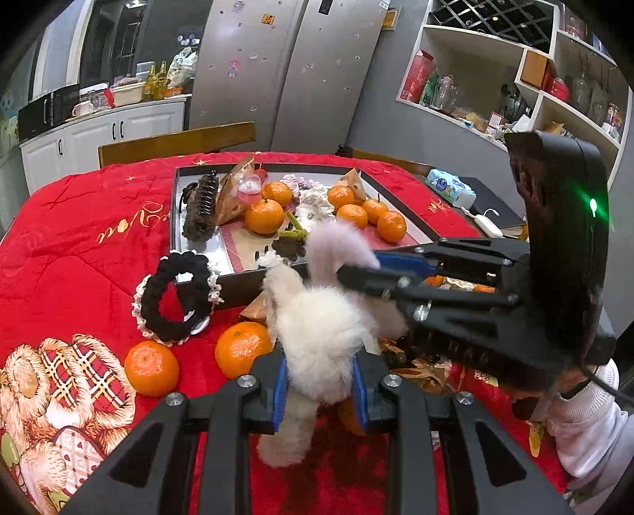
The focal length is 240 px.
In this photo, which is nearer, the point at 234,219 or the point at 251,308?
the point at 251,308

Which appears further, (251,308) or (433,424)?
(251,308)

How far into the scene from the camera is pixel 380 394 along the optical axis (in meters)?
0.08

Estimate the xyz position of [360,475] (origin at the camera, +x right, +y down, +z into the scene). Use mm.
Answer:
(28, 135, 116)

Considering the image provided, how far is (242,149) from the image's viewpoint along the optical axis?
109.4cm

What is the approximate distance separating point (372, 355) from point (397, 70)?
1.42 meters

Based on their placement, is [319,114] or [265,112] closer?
[265,112]

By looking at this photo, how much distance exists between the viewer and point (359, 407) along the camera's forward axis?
0.08m

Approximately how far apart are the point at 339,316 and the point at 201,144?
2.425 feet

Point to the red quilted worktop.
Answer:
(79, 237)

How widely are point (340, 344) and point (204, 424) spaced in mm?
62

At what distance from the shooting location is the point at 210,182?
0.882 ft

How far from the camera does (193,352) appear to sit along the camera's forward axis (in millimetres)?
153

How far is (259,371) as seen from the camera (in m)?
0.09

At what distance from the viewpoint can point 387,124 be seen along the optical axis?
108.7cm

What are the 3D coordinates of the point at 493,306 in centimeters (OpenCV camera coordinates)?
(8.6, 1.7, 9.5)

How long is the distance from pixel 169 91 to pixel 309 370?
68.94 inches

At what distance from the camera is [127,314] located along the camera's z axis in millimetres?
153
